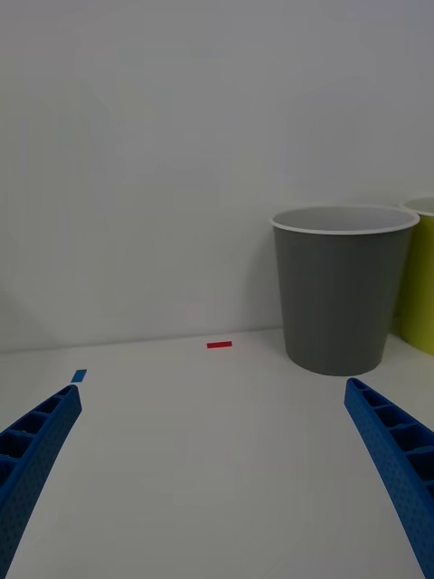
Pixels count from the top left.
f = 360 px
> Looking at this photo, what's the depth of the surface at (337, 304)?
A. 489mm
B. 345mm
A
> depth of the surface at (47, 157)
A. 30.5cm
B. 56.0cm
B
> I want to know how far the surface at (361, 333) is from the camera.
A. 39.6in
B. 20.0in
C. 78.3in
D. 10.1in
B
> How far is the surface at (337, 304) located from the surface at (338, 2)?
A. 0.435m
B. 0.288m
A
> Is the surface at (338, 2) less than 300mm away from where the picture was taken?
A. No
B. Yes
A
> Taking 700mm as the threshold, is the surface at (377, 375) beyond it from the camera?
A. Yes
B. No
B
